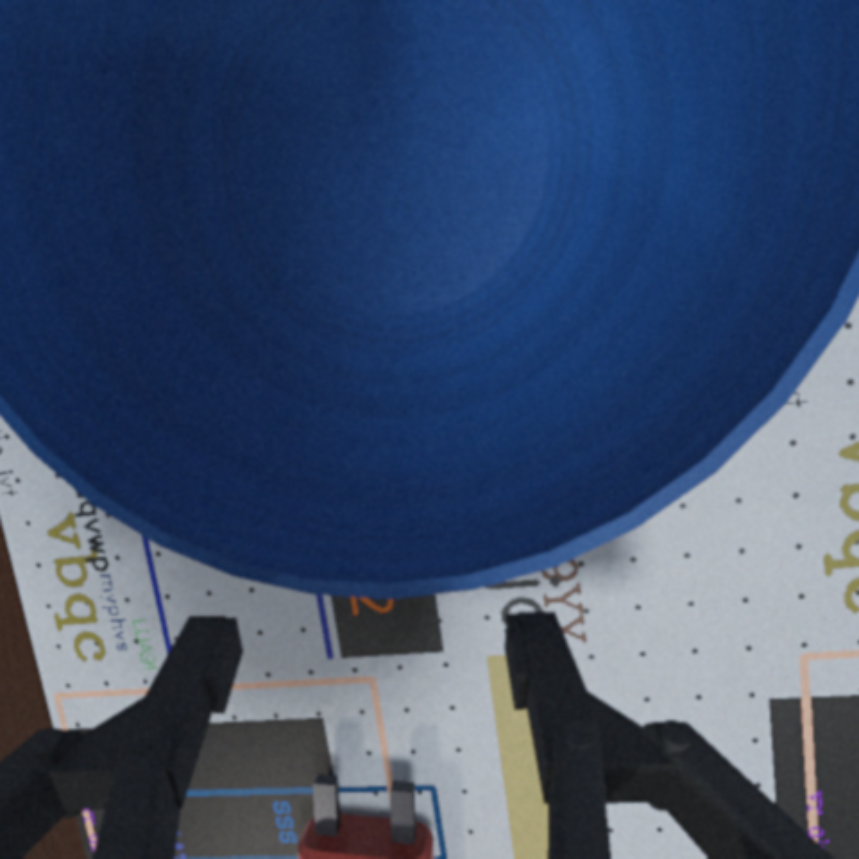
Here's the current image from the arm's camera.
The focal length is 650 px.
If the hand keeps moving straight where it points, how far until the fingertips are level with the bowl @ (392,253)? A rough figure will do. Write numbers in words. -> sixty-five millimetres
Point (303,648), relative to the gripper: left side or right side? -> left
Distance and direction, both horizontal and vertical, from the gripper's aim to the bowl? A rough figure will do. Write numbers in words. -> three millimetres to the right; sixty millimetres up
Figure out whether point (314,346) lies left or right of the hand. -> left
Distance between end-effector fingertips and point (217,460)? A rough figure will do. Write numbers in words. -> fifty millimetres
